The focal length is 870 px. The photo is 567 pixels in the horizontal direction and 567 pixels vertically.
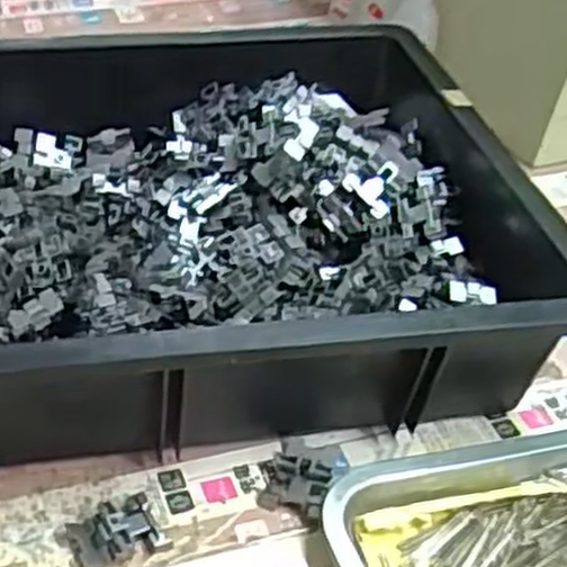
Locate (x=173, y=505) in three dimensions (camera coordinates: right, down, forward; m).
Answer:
(-0.055, 0.113, 0.430)

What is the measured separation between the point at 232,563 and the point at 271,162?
0.259 meters

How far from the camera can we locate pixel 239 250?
0.527 m

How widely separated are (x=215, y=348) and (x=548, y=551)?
0.635ft

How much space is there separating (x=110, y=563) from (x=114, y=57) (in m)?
0.373

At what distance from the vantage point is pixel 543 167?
724mm

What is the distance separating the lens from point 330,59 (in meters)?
0.671

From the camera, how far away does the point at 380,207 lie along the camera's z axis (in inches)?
21.87

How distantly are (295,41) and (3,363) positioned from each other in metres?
0.384

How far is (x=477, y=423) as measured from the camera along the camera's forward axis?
19.88 inches

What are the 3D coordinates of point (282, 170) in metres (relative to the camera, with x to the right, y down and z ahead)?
(-0.002, -0.069, 0.557)

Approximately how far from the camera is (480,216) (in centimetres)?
56.9

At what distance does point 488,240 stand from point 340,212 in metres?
0.092

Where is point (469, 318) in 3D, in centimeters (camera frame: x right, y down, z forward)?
(8.7, 1.8, 42.7)

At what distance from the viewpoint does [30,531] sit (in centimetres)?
40.3

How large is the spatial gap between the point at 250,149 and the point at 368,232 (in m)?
0.096

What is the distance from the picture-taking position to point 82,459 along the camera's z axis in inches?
17.32

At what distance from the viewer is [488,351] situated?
0.499 meters
